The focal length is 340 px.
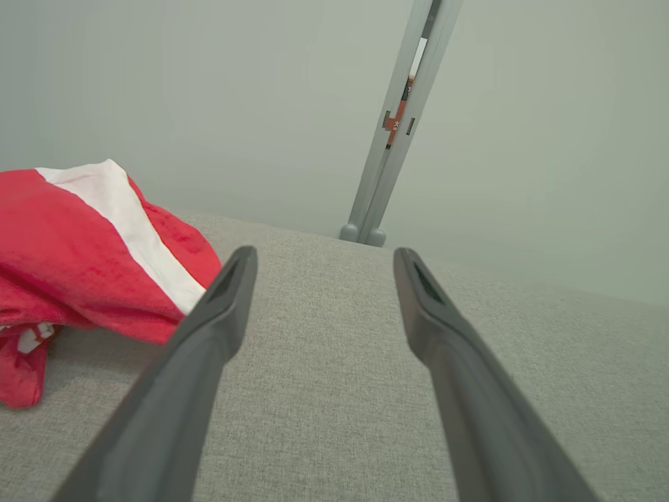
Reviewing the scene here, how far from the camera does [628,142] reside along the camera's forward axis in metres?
0.74

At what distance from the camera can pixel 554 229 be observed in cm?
84.3

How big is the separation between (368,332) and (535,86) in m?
0.64

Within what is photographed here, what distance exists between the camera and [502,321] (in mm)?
381

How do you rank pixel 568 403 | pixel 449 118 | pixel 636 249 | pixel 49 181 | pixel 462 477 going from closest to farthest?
pixel 462 477
pixel 49 181
pixel 568 403
pixel 449 118
pixel 636 249

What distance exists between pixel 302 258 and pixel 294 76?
1.368 feet

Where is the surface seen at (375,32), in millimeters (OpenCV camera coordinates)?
(74, -394, 602)

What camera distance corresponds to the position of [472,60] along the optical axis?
2.092 ft

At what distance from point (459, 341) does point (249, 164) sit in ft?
2.29

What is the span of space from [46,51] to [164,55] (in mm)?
223

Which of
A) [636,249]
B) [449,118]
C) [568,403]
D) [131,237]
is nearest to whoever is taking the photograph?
[131,237]

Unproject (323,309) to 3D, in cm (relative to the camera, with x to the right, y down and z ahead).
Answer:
(-1.1, 5.4, 31.8)

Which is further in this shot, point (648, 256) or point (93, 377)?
point (648, 256)

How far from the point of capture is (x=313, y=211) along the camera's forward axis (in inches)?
30.74

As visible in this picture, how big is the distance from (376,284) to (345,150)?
41.4cm

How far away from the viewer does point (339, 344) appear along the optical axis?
0.946 feet

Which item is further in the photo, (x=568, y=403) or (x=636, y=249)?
(x=636, y=249)

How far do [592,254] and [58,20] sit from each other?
1266mm

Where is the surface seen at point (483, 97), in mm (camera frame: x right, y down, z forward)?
(291, -301, 673)

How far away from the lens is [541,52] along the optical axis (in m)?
0.64

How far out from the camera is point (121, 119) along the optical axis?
644 mm

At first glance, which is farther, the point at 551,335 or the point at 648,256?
the point at 648,256

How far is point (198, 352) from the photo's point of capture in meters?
0.07
